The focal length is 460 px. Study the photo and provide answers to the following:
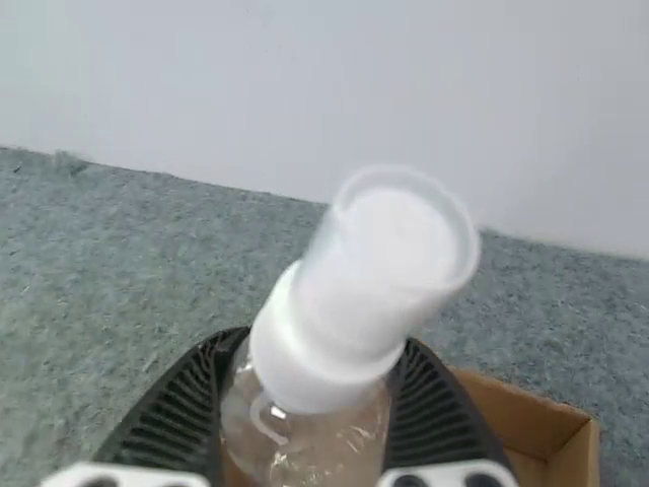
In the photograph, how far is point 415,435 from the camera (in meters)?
0.088

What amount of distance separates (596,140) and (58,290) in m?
0.496

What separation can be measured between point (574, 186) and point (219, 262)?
0.349m

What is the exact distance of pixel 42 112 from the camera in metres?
0.543

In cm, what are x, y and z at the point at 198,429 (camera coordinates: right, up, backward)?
(-2.6, -3.5, -8.8)

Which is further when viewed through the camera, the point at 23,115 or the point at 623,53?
the point at 23,115

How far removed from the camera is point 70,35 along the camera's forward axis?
457mm

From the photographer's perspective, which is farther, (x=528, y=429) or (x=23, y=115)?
(x=23, y=115)

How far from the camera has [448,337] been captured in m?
0.385

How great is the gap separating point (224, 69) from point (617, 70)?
340 millimetres

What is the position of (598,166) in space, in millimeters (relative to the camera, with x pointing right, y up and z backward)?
(242, 71, -419)

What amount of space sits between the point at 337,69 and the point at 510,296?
0.854ft

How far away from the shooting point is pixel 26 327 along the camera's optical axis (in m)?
0.385

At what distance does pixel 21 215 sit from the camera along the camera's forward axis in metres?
0.497

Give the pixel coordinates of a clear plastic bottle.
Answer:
(304,446)

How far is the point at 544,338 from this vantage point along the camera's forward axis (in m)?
0.385

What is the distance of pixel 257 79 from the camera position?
0.444 meters

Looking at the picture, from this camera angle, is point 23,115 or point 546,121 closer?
point 546,121
